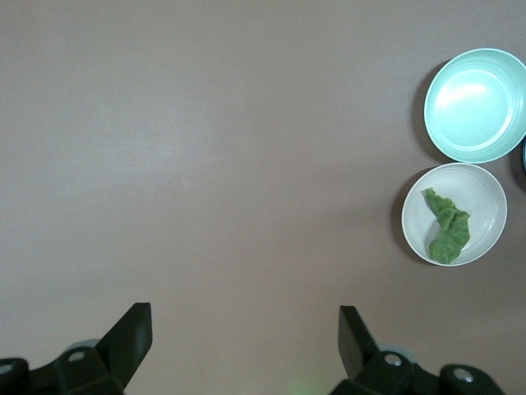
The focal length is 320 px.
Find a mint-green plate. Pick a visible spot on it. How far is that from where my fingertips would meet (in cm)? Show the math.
Where the fingertips would meet: at (245, 321), depth ~ 16.4 cm
Mint-green plate: at (473, 106), depth ~ 58.2 cm
Forward = object depth - fingertip depth = 58.2 - 16.4 = 41.8 cm
Right of the fingertips ~ 39.4 cm
Down from the fingertips ~ -23.6 cm
Total distance = sqrt(forward**2 + right**2 + down**2) = sqrt(41.8**2 + 39.4**2 + (-23.6)**2) = 62.1 cm
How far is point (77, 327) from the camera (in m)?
0.652
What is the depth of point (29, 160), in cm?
60.0
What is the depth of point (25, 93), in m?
0.582
